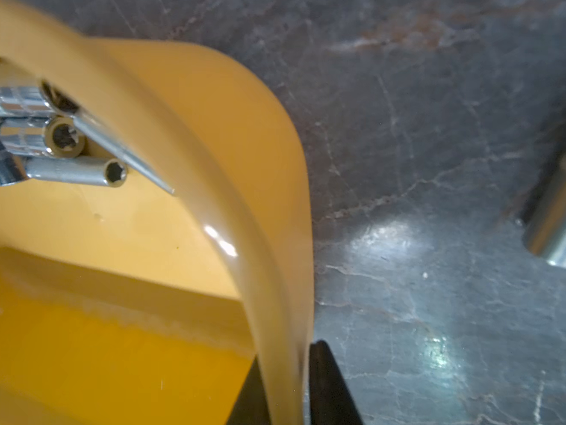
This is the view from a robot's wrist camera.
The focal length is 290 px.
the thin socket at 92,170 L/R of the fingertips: Left
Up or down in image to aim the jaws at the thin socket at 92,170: Up
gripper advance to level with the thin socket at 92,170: 5 centimetres
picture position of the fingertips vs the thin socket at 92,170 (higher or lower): Lower
